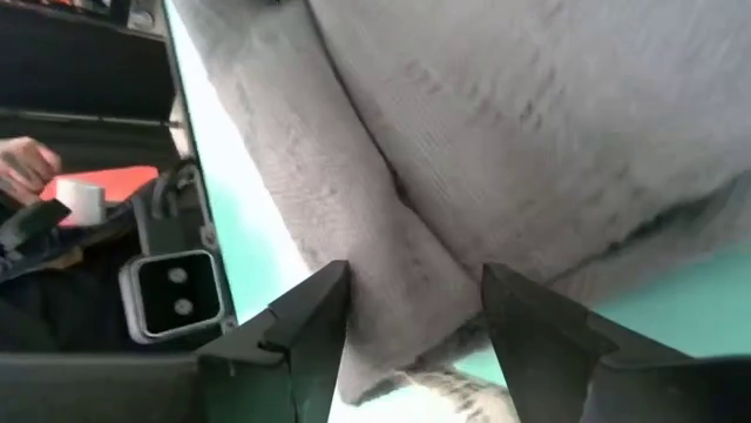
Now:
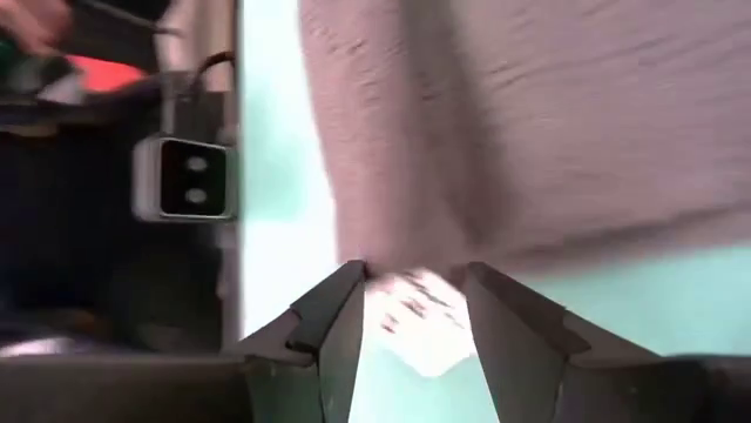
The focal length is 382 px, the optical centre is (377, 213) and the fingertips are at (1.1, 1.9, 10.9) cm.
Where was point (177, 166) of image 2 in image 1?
[160, 281]
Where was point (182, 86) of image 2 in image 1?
[151, 203]
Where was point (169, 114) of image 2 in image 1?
[143, 235]
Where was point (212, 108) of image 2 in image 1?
[190, 213]
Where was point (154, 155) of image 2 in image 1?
[134, 279]
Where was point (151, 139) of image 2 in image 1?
[131, 263]
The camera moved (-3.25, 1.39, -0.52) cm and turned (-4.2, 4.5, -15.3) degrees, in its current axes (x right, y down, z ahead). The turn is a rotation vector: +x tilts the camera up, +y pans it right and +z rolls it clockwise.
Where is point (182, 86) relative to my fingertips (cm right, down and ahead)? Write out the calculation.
Same point in image 1: (151, 203)
Lens distortion: small
Without the rotation = (151, 203) rotated by (4.2, -4.5, 15.3) degrees = (121, 107)
Disparity in x = 121 - 182 = -61 px
Pixels from centre = 121 - 377 = -256 px
Depth = (focal length × move right - pixels from centre × move ahead) / disparity = (382 × (-3.25) - (-256) × (-0.52)) / (-61) = (-1241.5 - 133.12) / (-61) = -1374.62 / (-61) = 22.5 cm
Right of the camera = (x - centre x) × depth / focal length = (182 - 377) × 22.5 / 382 = -11.5 cm
Down from the camera = (y - centre y) × depth / focal length = (86 - 213) × 22.5 / 382 = -7.5 cm
From the fingertips = (right, down, depth) - fingertips = (-11.5, -7.5, 22.5) - (1.1, 1.9, 10.9) = (-12.6, -9.4, 11.6) cm
Is that point where the fingertips would close? no
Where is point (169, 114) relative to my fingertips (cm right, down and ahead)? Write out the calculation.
Same point in image 1: (143, 235)
Lens distortion: small
Without the rotation = (143, 235) rotated by (4.2, -4.5, 15.3) degrees = (105, 137)
Disparity in x = 105 - 169 = -64 px
Pixels from centre = 105 - 377 = -272 px
Depth = (focal length × move right - pixels from centre × move ahead) / disparity = (382 × (-3.25) - (-272) × (-0.52)) / (-64) = (-1241.5 - 141.44) / (-64) = -1382.94 / (-64) = 21.6 cm
Right of the camera = (x - centre x) × depth / focal length = (169 - 377) × 21.6 / 382 = -11.8 cm
Down from the camera = (y - centre y) × depth / focal length = (114 - 213) × 21.6 / 382 = -5.6 cm
From the fingertips = (right, down, depth) - fingertips = (-11.8, -5.6, 21.6) - (1.1, 1.9, 10.9) = (-12.9, -7.5, 10.7) cm
Is that point where the fingertips would close? no
